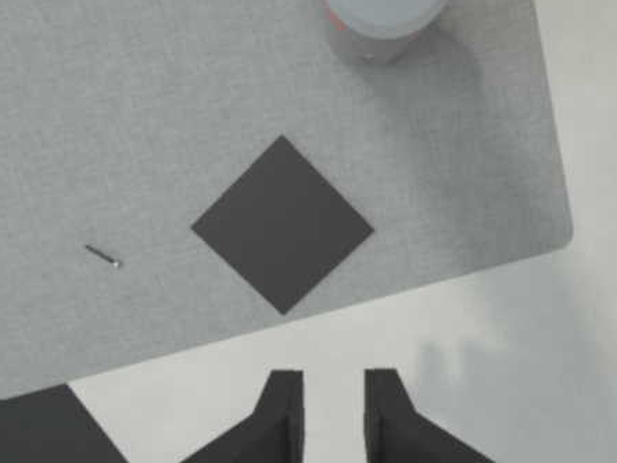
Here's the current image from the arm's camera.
sensor-to-tile near (282, 226) distance:
34.9 cm
viewer distance to the bolt near (104, 257):
35.9 cm
range to point (20, 140):
34.9 cm
point (50, 395) compared to point (39, 340), nearer:
Point (39, 340)
point (607, 119) distance to camera:
32.8 cm
